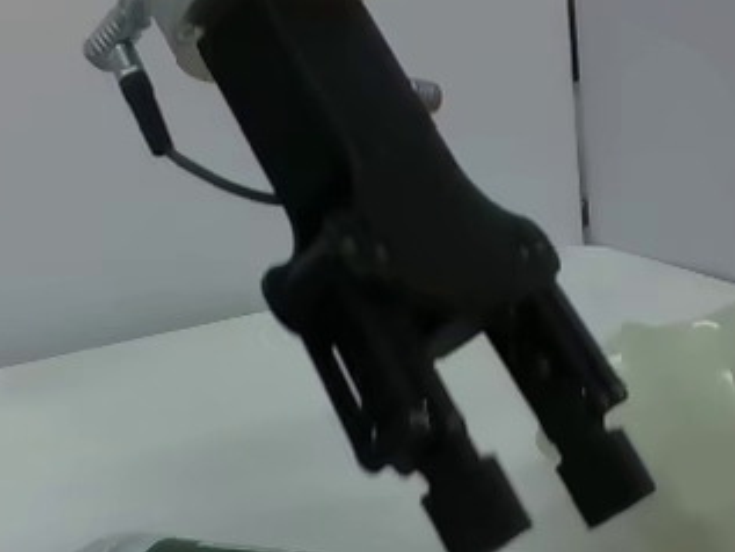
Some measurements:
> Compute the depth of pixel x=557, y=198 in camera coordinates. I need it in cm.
approx. 94.9 centimeters
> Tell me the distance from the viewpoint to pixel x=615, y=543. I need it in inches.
approx. 19.8 inches
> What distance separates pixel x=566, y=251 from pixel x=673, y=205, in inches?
approx. 3.9 inches
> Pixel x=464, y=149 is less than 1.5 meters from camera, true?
yep
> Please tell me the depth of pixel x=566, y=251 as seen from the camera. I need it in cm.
approx. 94.2 centimeters
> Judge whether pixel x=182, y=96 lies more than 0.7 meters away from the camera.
yep
